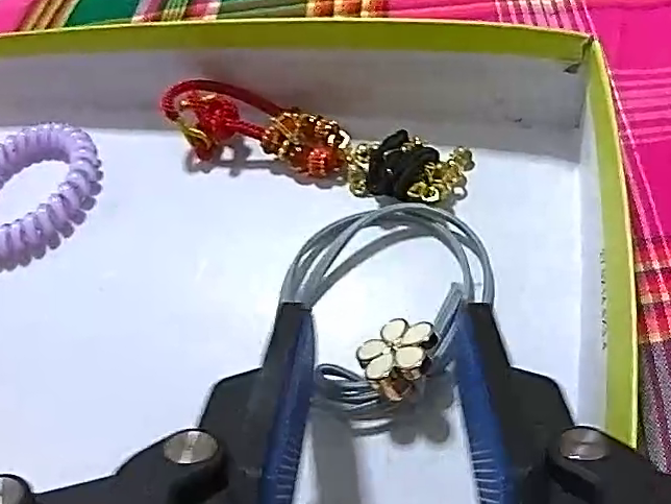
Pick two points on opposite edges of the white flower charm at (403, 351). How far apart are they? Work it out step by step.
Real span ≈ 1.8 cm
Edges: (371, 384), (431, 324)
Span in the image = √((431 − 371)² + (384 − 324)²) = 85 px
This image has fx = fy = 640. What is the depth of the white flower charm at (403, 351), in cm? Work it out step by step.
Depth = focal length × real span / span in the image = 640 × 1.8 / 85 = 13.6 cm
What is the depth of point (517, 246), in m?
0.155
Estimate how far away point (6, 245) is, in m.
0.166
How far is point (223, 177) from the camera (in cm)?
18.0
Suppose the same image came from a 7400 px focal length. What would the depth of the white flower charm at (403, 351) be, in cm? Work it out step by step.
Depth = focal length × real span / span in the image = 7400 × 1.8 / 85 = 156.7 cm
